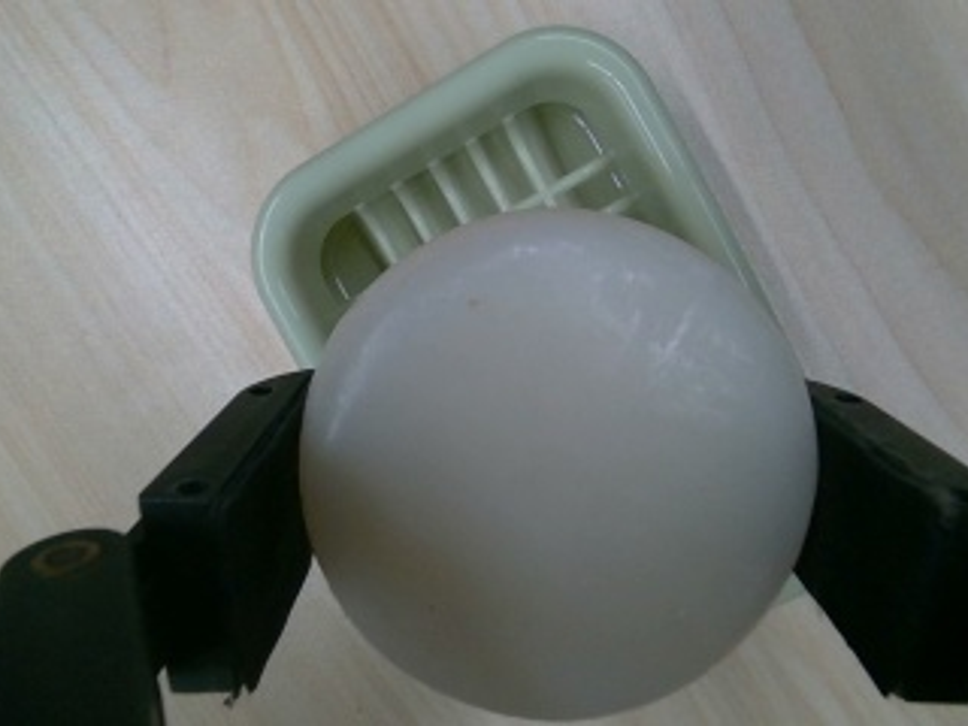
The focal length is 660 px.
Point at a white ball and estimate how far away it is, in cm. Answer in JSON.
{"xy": [552, 461], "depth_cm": 7.5}
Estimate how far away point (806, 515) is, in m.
0.08
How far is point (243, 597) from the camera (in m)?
0.07
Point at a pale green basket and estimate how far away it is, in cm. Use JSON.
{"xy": [291, 252], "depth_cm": 12.7}
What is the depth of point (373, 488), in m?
0.08
